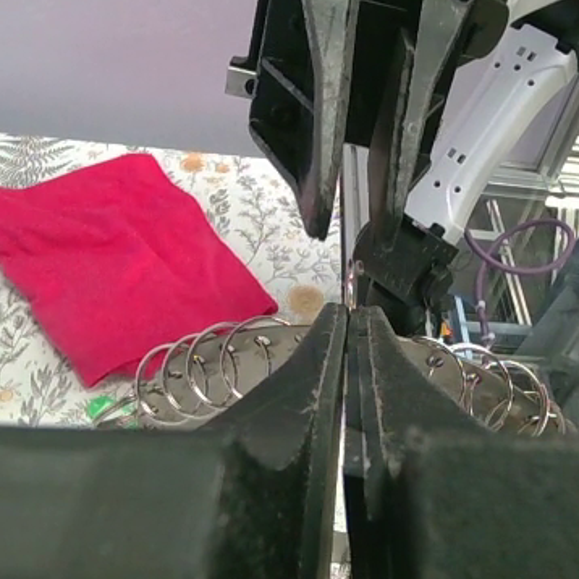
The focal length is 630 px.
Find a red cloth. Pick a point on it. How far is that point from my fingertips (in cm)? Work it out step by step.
Where the fingertips would meet: pixel (343, 318), depth ≈ 14.9 cm
Red cloth: pixel (117, 259), depth ≈ 63.4 cm
Ahead = object depth - fingertip depth = 63.4 - 14.9 = 48.5 cm
Right of the fingertips ≈ -24.2 cm
Down from the fingertips ≈ 0.1 cm
Distance = √(ahead² + right² + down²) = √(48.5² + (-24.2)² + 0.1²) = 54.2 cm
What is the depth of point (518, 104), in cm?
53.5
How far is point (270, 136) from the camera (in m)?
0.21
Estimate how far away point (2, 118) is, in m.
0.83
